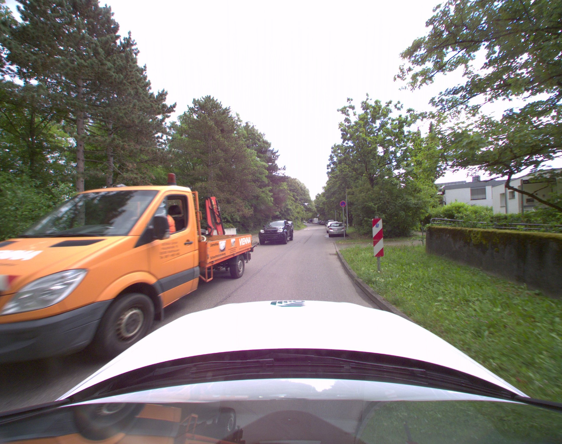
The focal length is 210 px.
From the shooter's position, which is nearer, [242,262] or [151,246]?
[151,246]

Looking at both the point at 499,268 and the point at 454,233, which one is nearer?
the point at 499,268

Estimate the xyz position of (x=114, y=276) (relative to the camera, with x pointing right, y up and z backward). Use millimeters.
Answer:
(-1983, -635, -2445)

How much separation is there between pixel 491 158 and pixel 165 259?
293 inches

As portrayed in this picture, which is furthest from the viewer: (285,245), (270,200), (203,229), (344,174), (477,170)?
(270,200)

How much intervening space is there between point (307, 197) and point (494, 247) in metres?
73.2

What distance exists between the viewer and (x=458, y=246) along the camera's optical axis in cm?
582

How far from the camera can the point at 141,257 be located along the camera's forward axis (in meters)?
2.79

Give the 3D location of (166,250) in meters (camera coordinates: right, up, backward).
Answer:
(-1.82, -0.46, -3.23)

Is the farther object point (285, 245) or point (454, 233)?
point (285, 245)

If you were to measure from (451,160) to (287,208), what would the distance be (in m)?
39.0

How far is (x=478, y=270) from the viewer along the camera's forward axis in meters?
4.89

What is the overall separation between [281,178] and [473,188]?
24975 mm

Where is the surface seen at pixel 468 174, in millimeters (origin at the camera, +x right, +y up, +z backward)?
(6005, 1481, -6888)

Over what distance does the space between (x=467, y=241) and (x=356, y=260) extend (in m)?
2.82

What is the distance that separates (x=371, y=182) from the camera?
1791 cm

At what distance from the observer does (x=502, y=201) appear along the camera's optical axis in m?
20.1

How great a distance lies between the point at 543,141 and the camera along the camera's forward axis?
509cm

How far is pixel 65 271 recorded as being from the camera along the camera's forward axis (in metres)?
2.31

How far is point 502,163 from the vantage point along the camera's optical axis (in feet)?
19.4

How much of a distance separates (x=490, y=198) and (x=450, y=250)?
29.1 metres

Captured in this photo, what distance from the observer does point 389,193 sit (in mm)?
15254

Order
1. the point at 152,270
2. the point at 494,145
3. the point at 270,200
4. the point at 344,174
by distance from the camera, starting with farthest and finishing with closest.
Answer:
the point at 270,200 > the point at 344,174 > the point at 494,145 > the point at 152,270
